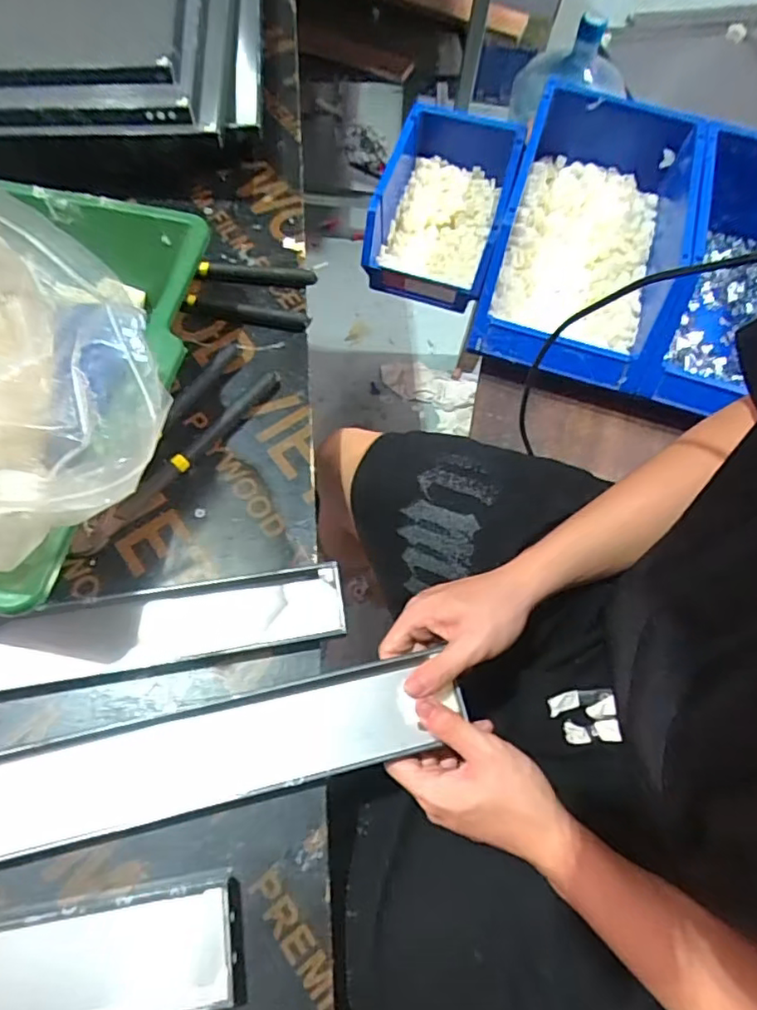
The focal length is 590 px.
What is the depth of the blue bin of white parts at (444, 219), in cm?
74.2
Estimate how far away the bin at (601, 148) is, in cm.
71.6
